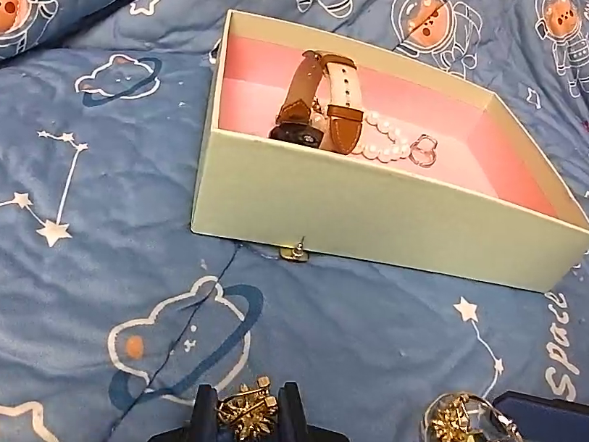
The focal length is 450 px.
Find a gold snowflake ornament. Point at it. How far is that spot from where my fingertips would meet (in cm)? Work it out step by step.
Where the fingertips would meet: at (249, 398), depth ≈ 13.1 cm
Gold snowflake ornament: at (246, 412), depth ≈ 12.6 cm
Ahead = object depth - fingertip depth = 12.6 - 13.1 = -0.5 cm
Right of the fingertips ≈ -0.1 cm
Down from the fingertips ≈ 0.3 cm
Straight-line distance = √(ahead² + right² + down²) = √((-0.5)² + (-0.1)² + 0.3²) = 0.6 cm
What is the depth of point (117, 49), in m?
0.261
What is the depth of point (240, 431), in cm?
12.4
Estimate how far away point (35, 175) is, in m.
0.166
